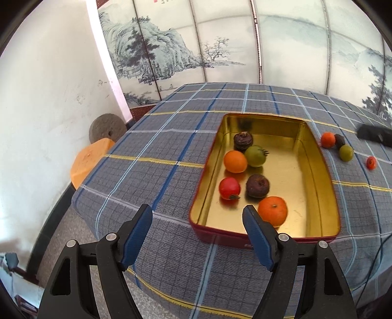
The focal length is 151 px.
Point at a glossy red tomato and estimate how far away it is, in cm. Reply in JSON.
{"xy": [229, 188], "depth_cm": 19.0}
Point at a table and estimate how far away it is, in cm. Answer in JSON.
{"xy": [157, 150], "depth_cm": 32.5}
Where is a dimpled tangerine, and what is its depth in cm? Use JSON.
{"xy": [272, 211], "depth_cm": 15.0}
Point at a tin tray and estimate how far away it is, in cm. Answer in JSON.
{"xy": [316, 157], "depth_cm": 19.0}
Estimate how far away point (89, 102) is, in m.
1.162
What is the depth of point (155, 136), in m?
0.372
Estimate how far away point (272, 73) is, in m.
0.739
